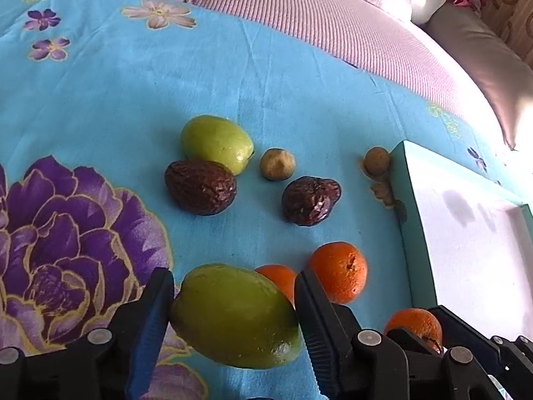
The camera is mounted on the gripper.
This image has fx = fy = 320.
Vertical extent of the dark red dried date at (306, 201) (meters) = 0.026
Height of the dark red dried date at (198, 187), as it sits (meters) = 0.024
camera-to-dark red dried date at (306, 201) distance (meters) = 0.197
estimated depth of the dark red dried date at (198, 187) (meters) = 0.182
